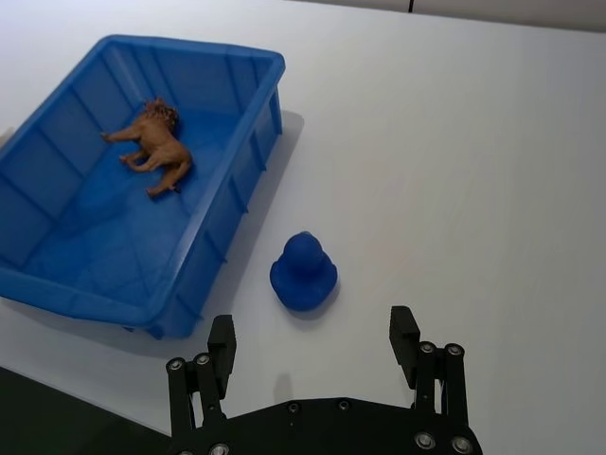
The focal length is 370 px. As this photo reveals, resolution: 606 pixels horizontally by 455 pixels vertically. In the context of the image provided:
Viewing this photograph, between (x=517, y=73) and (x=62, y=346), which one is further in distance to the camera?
(x=517, y=73)

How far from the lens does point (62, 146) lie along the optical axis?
0.308 meters

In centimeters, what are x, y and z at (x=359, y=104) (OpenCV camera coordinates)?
(5.5, -12.3, 37.4)

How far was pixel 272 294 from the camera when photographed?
276mm

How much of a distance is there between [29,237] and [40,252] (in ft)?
0.050

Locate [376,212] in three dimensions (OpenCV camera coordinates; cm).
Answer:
(5.9, -1.2, 30.8)

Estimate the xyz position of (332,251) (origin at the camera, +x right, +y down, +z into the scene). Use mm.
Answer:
(22, 19, 290)

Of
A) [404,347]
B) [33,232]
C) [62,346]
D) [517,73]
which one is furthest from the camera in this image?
[517,73]

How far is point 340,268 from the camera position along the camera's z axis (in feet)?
0.927

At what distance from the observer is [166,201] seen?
320mm

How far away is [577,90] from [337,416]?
16.66 inches

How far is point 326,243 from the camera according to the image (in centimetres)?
29.5

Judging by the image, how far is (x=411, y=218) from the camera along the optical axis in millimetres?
303

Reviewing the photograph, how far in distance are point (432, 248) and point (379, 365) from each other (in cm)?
9.9

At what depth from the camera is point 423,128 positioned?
0.354m

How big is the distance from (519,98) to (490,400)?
294mm

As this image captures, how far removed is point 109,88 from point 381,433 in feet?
1.204

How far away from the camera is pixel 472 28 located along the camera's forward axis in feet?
1.399

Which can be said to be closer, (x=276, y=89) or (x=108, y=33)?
(x=276, y=89)

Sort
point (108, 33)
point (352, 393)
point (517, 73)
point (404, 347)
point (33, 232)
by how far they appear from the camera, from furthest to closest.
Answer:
point (108, 33), point (517, 73), point (33, 232), point (352, 393), point (404, 347)

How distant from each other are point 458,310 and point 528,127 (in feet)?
0.679

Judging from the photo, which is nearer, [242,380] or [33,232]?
[242,380]

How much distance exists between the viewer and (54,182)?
307 millimetres
